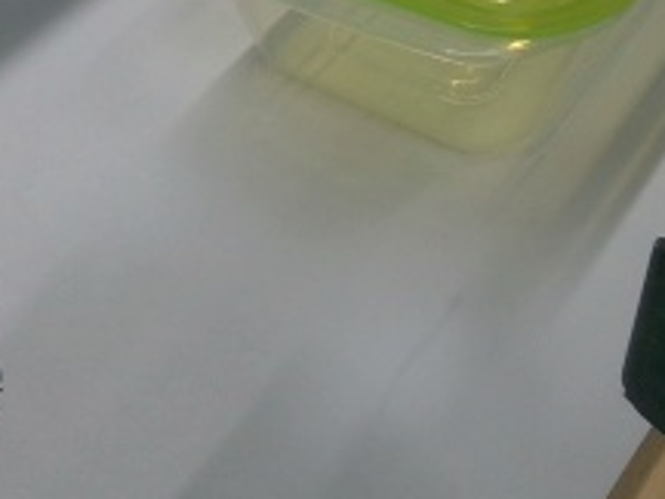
From where the camera is, is point [130, 192] the more distant one compared to point [500, 460]?
1. No 2. Yes

2

In terms of distance to the camera, which is greater: point [555, 130] or point [161, 426]?
1. point [555, 130] 2. point [161, 426]

1

Would you say point [589, 463] is behind point [257, 72], depth-wise, from the camera's view?
1. No 2. Yes

1

Estimate how far from the lens point [518, 152] is.
1. 26.2 centimetres 2. 17.6 centimetres

2

Roughly how far is point [518, 152] from point [555, 130] in the actual scene?

1.2 centimetres.

What distance is there between point [257, 72] and point [589, 463]?
1. 7.4 centimetres 2. 13.6 centimetres

2

